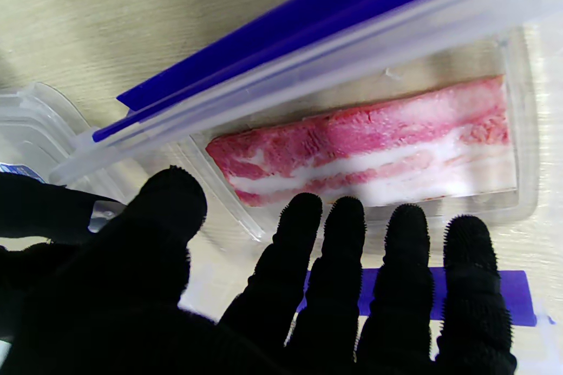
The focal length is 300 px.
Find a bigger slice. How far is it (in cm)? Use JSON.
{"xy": [419, 148], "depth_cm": 13.1}
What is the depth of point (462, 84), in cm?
11.2
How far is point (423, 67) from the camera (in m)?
0.114
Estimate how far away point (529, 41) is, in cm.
9.8
